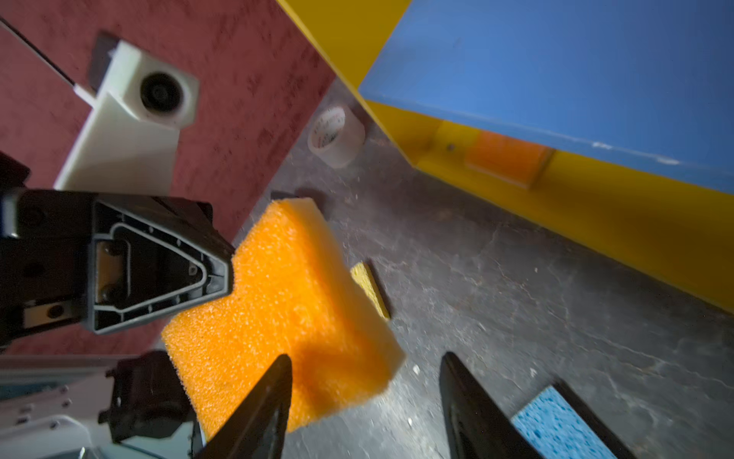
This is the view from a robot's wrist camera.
[INFO] camera-to-blue board at (556, 79) distance: 13.6 centimetres
[INFO] larger camera distance the surface at (474, 266) or the surface at (313, 254): the surface at (474, 266)
[INFO] the surface at (446, 288) distance from lens: 27.4 centimetres
[INFO] the surface at (338, 182) depth from viewpoint: 43.9 centimetres
[INFO] closer: the surface at (468, 435) or the surface at (275, 326): the surface at (468, 435)
[INFO] line length the surface at (272, 436) to the blue board at (556, 79): 19.4 centimetres
[INFO] distance the surface at (474, 266) to the surface at (338, 182): 25.7 centimetres
[INFO] the surface at (272, 436) distance to camera: 7.8 centimetres
